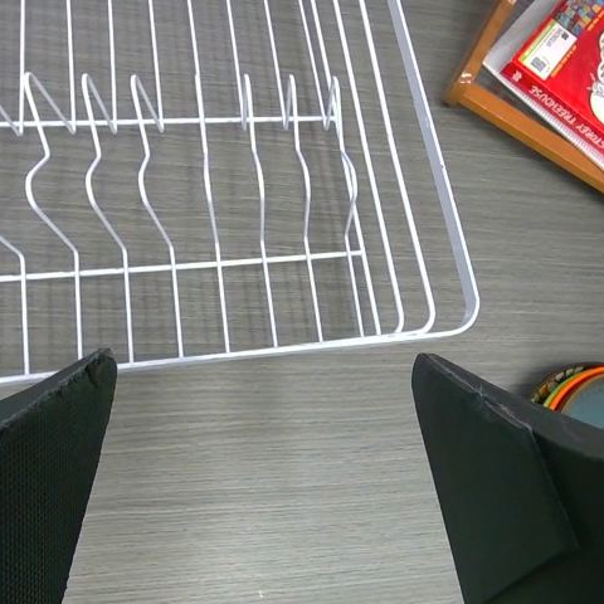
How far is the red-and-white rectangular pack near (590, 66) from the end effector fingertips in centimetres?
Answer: 44.3
